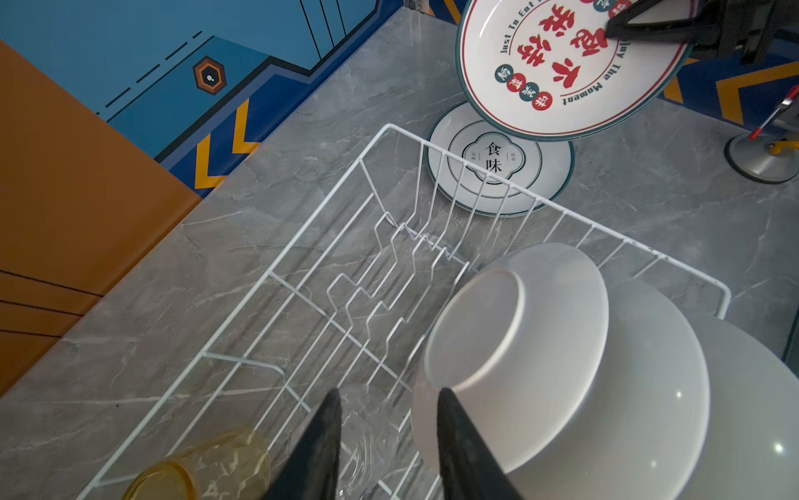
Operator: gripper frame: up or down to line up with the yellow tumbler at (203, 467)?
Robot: Down.
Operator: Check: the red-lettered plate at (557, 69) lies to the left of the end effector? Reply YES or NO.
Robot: NO.
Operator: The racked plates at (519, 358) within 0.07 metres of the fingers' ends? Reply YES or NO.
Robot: NO.
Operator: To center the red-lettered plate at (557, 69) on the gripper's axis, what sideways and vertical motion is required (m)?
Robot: 0.175 metres to the right; 0.110 metres up.
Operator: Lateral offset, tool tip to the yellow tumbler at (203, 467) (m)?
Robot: 0.151 metres to the left.
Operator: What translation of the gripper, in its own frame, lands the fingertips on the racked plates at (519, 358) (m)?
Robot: 0.084 metres to the right; 0.052 metres down; 0.067 metres forward.
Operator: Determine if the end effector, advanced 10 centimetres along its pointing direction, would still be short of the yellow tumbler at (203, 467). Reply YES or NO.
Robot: NO.
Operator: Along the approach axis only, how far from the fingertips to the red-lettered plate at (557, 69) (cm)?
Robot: 26.6 centimetres.
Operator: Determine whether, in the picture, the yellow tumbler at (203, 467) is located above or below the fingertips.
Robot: Below.
